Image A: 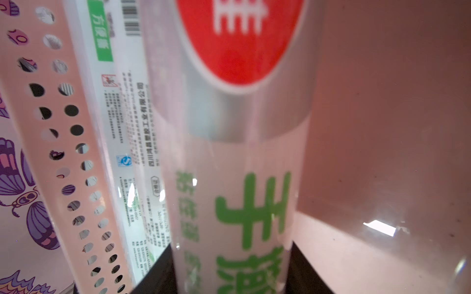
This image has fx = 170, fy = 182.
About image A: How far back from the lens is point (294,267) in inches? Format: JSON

{"estimate_in": 2.9}

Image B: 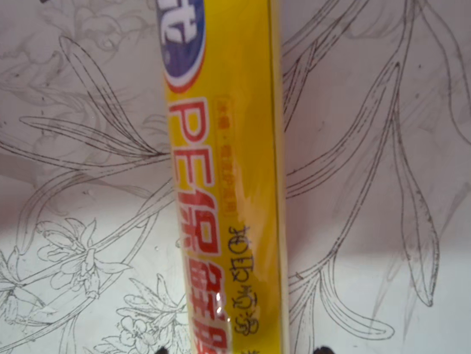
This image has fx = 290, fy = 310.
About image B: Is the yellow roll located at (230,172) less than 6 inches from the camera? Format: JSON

{"estimate": true}

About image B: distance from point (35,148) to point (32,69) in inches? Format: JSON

{"estimate_in": 1.3}

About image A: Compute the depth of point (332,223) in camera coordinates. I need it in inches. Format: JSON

{"estimate_in": 3.9}

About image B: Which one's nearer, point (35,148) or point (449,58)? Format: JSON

{"estimate": "point (449,58)"}

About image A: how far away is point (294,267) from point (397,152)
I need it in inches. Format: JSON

{"estimate_in": 2.7}

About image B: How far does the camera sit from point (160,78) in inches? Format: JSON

{"estimate_in": 5.0}

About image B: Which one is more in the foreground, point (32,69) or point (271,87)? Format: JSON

{"estimate": "point (271,87)"}

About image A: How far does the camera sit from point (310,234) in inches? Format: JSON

{"estimate_in": 4.3}

